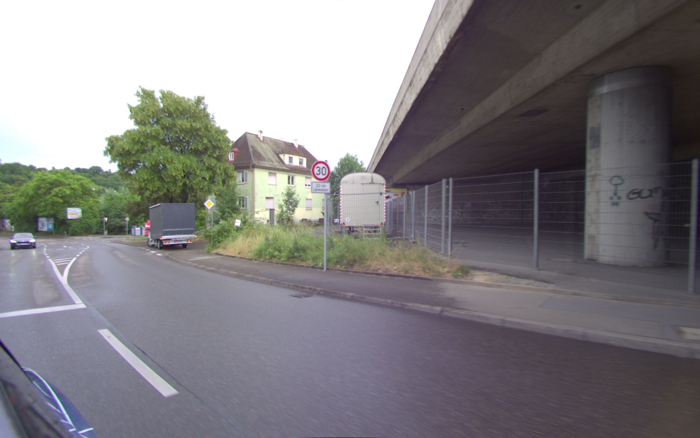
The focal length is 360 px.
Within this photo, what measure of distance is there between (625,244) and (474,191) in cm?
3249

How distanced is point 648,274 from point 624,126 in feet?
10.5

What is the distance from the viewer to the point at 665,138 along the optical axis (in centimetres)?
788

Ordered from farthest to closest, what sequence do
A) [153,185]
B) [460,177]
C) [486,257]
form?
[460,177], [153,185], [486,257]

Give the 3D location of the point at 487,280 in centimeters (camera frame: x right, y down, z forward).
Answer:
(295, 126, 751)

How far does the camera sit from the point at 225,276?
1130 cm

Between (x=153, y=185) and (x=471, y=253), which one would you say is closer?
(x=471, y=253)

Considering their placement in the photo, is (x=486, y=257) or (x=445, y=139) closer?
(x=486, y=257)

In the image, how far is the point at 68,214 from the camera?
61.7 m

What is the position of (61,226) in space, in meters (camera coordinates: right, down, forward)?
(-50.57, 1.60, 65.06)

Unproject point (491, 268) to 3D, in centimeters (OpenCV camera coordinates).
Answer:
(333, 111, 827)

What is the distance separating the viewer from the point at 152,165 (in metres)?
29.8

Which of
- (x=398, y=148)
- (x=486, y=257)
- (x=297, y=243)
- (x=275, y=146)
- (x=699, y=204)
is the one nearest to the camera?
(x=699, y=204)

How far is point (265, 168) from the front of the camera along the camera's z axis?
41844 millimetres

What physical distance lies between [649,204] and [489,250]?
427cm

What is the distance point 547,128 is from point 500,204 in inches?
1008

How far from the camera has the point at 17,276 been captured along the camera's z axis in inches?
484

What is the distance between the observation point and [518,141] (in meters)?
17.2

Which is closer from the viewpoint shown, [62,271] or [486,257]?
[486,257]

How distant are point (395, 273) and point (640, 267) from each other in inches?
209

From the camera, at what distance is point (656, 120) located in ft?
25.8

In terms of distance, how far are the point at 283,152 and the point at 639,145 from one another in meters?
43.7

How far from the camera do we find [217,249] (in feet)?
63.2
